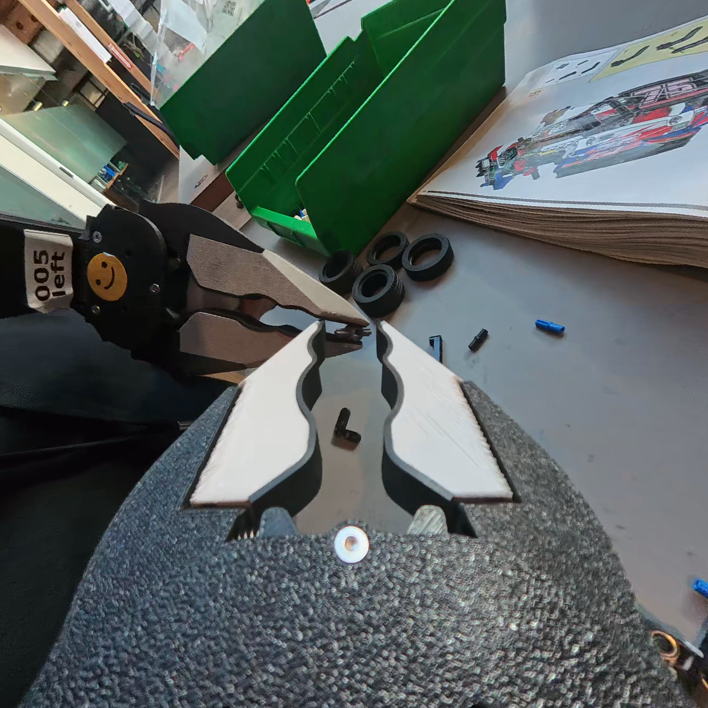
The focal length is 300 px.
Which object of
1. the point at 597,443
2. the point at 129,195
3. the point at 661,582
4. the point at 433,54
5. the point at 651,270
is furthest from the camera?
the point at 129,195

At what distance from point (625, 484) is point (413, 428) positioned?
0.128 m

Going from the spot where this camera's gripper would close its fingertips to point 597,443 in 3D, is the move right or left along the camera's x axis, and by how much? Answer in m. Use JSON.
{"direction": "right", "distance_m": 0.122}

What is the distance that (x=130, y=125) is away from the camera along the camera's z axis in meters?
4.613

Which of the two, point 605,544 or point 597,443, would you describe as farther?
point 597,443

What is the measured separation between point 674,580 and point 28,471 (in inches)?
12.49

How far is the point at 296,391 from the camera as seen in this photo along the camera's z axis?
0.300ft

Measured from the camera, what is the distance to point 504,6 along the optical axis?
0.922ft

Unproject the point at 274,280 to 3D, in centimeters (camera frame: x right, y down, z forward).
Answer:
(-4.0, -3.7, 15.0)

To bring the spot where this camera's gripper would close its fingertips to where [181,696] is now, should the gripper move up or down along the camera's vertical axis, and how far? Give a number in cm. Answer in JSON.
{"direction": "down", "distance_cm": 5.6}

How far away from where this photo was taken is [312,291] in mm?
151

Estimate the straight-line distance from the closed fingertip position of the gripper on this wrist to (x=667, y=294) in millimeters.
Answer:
172

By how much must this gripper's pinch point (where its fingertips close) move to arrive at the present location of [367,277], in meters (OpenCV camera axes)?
(0.012, -0.056, 0.117)

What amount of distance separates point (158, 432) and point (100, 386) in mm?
52

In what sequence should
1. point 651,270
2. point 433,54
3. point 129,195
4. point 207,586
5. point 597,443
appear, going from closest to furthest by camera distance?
point 207,586 → point 597,443 → point 651,270 → point 433,54 → point 129,195

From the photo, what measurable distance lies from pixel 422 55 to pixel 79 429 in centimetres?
39.2

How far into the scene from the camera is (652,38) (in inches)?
9.15

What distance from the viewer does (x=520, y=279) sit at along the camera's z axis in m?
0.212

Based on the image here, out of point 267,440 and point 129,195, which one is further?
point 129,195

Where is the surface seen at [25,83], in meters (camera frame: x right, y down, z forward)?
(-4.603, -3.801, 4.168)

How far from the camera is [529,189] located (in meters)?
0.209

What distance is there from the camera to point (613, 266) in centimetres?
18.3

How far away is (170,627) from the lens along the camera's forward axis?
4.2cm

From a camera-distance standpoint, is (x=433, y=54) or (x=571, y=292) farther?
(x=433, y=54)

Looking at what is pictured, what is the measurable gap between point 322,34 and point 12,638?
1052 mm

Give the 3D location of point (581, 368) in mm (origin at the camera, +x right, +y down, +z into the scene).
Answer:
(127, 8, 166)

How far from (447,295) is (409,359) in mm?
151
